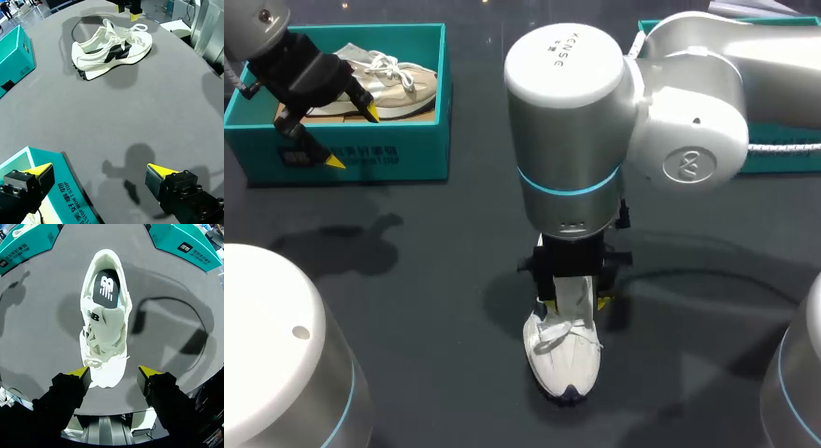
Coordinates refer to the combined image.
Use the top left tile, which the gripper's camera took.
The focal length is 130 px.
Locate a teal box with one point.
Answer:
(8, 67)

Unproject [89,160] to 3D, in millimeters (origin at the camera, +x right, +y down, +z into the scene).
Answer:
(-56, 123, 308)

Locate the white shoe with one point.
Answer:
(110, 45)

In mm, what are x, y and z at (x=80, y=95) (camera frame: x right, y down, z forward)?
(-97, -52, 384)

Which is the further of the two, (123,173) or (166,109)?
(166,109)

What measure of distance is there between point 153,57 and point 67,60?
322mm

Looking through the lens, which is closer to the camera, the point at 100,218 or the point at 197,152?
the point at 100,218

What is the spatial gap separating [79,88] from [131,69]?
0.177 m

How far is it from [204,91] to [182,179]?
0.397m

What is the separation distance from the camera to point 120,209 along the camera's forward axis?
0.824 ft

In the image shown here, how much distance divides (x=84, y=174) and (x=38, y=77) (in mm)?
405

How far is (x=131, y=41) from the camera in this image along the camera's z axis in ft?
1.167

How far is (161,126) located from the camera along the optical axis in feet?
1.048

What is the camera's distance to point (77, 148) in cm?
32.4

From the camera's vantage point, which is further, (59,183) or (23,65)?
(23,65)

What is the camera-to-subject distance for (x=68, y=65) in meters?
0.443

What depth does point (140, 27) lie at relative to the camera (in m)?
0.493

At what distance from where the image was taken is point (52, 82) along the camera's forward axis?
42.0 centimetres

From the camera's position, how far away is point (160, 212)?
0.769ft
